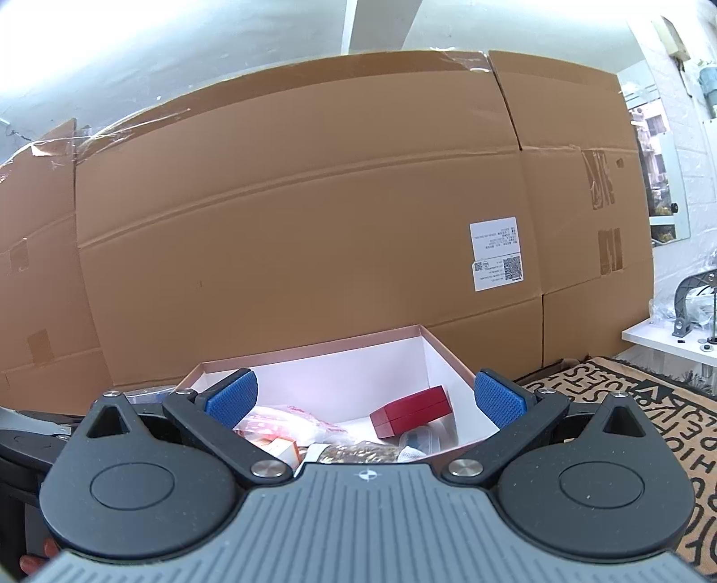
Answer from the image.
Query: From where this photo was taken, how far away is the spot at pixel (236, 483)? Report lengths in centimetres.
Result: The spot at pixel (236, 483) sits about 5.1 cm away.
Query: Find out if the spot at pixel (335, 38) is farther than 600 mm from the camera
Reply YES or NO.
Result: YES.
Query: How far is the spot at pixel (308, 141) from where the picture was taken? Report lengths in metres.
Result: Roughly 0.385 m from the viewpoint.
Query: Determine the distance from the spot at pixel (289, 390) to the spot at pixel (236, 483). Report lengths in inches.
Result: roughly 15.3 in
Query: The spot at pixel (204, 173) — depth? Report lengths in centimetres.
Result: 37.4 cm from the camera.
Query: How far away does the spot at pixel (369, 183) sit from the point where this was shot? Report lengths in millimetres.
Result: Looks like 400 mm.
